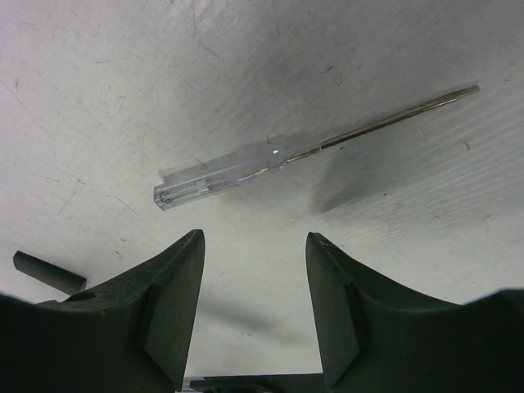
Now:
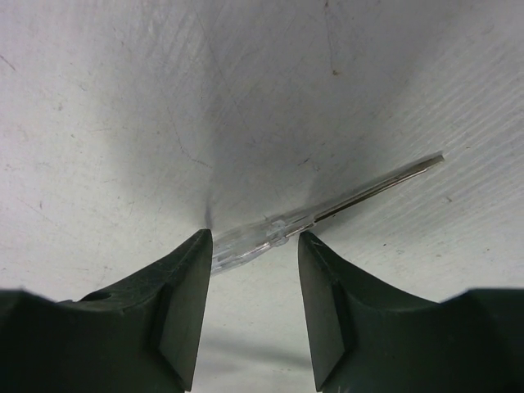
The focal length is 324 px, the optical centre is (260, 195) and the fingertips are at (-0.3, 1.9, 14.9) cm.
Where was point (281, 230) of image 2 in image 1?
[283, 154]
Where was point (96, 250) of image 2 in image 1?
[71, 157]
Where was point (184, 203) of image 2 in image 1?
[182, 106]
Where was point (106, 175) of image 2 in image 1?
[100, 54]
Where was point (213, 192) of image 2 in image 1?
[217, 96]
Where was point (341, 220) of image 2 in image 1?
[347, 155]
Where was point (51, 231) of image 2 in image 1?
[25, 122]
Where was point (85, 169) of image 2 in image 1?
[77, 39]
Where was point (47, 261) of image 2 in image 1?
[14, 163]
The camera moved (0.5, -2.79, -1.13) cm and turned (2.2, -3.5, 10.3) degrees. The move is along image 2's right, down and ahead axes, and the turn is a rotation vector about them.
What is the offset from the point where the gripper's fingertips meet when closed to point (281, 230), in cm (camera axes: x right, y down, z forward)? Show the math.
Match in image 1: (283, 154)
Lens distortion: small
Corrected for the turn = (283, 154) rotated by (-2.2, 3.5, -10.3) degrees = (296, 161)
Disparity in y = 161 - 230 = -69 px
Pixels from centre = 161 - 195 = -34 px
Depth = (focal length × move down - pixels from centre × move ahead) / disparity = (324 × (-2.79) - (-34) × (-1.13)) / (-69) = (-903.96 - 38.42) / (-69) = -942.38 / (-69) = 13.7 cm
Right of the camera = (x - centre x) × depth / focal length = (281 - 260) × 13.7 / 324 = 0.9 cm
Down from the camera = (y - centre y) × depth / focal length = (230 - 195) × 13.7 / 324 = 1.5 cm
From the fingertips = (right, down, depth) - fingertips = (0.9, 1.5, 13.7) - (-0.3, 1.9, 14.9) = (1.2, -0.4, -1.2) cm
Between the fingers? maybe
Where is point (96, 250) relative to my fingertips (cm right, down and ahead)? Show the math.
Match in image 1: (71, 157)
Lens distortion: small
Corrected for the turn = (71, 157) rotated by (-2.2, 3.5, -10.3) degrees = (94, 202)
Disparity in y = 202 - 250 = -48 px
Pixels from centre = 202 - 195 = 7 px
Depth = (focal length × move down - pixels from centre × move ahead) / disparity = (324 × (-2.79) - 7 × (-1.13)) / (-48) = (-903.96 - (-7.91)) / (-48) = -896.05 / (-48) = 18.7 cm
Right of the camera = (x - centre x) × depth / focal length = (96 - 260) × 18.7 / 324 = -9.5 cm
Down from the camera = (y - centre y) × depth / focal length = (250 - 195) × 18.7 / 324 = 3.2 cm
From the fingertips = (right, down, depth) - fingertips = (-9.5, 3.2, 18.7) - (-0.3, 1.9, 14.9) = (-9.2, 1.3, 3.8) cm
Between the fingers? no
